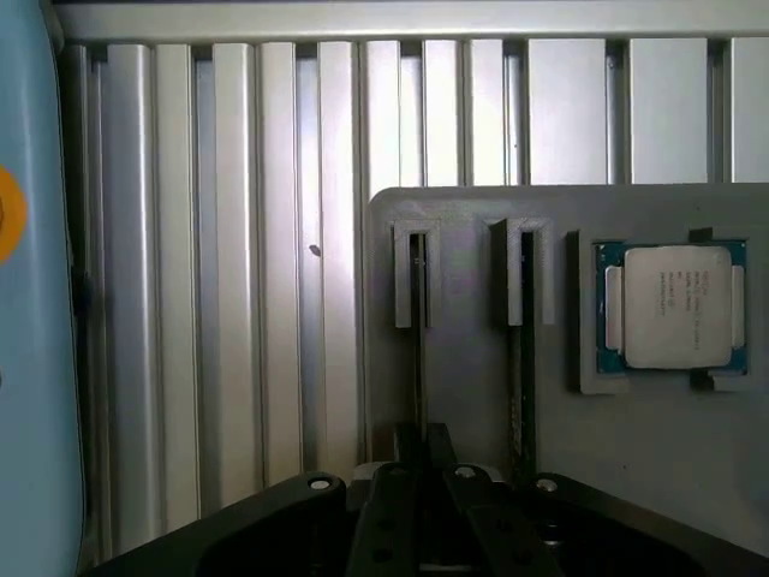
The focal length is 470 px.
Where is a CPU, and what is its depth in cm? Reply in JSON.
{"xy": [673, 308], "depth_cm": 16.1}
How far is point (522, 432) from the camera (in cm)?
16.1
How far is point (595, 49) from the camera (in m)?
0.181
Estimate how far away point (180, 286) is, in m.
0.182
